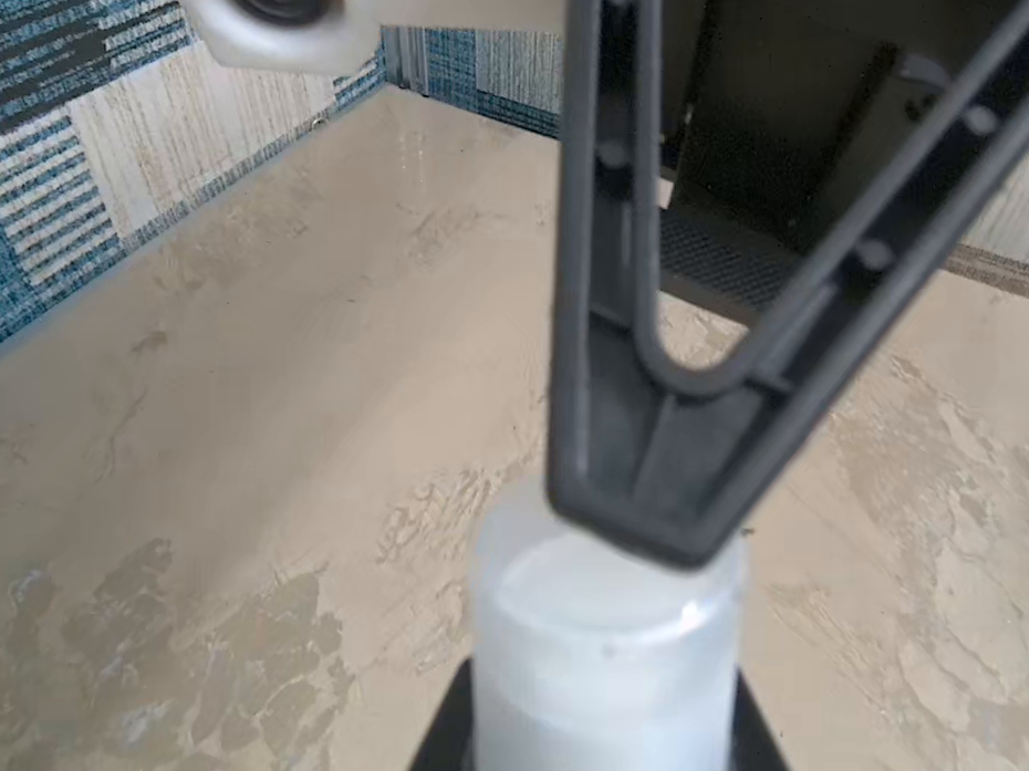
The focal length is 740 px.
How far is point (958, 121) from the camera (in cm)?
7.2
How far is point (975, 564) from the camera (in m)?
0.443
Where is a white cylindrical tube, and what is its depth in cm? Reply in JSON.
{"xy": [602, 636], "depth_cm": 5.9}
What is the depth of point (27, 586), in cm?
37.9
